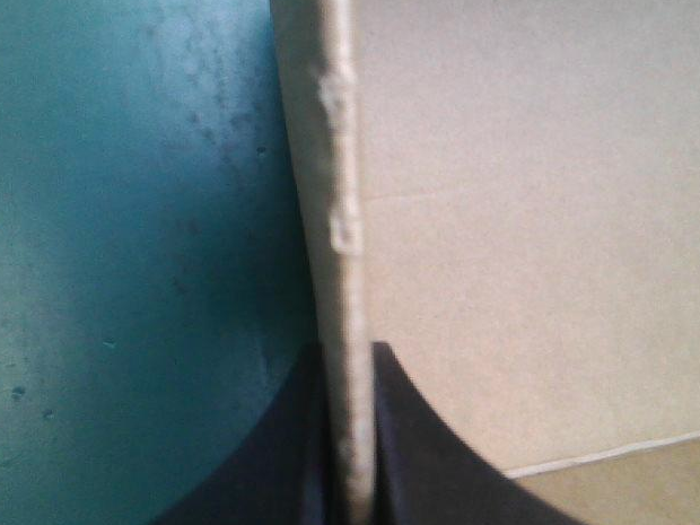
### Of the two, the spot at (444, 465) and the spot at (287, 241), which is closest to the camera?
spot at (444, 465)

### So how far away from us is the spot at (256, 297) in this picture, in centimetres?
18.5

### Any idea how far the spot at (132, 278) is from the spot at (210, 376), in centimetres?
4.1

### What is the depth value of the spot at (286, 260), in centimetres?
18.5

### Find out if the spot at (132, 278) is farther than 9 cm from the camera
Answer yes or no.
Yes.

